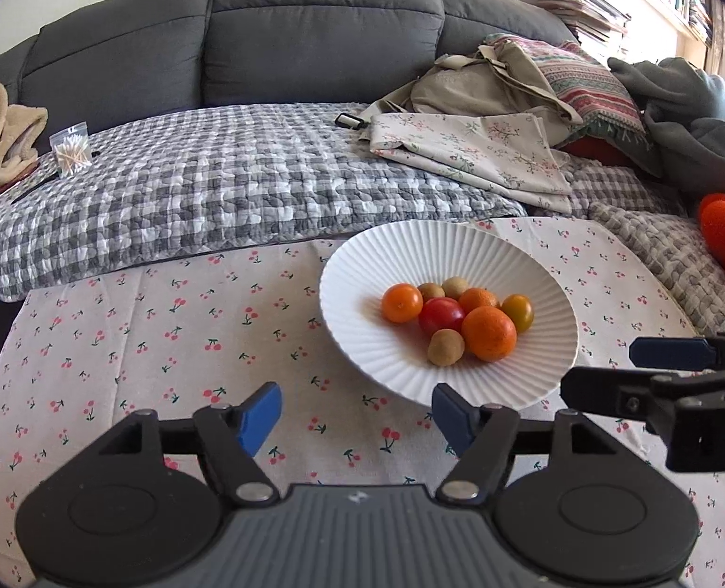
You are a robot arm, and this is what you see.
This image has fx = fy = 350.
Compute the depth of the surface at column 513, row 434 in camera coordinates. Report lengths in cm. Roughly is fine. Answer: Roughly 8 centimeters.
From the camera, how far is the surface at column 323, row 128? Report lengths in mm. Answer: Somewhere near 552 millimeters.
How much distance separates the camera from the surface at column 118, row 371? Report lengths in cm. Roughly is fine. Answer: 24 centimeters.
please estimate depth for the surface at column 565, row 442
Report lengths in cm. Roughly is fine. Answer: Around 7 centimeters.
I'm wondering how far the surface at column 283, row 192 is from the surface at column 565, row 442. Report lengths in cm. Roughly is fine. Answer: That's roughly 37 centimeters.
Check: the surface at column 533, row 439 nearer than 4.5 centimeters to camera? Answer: No
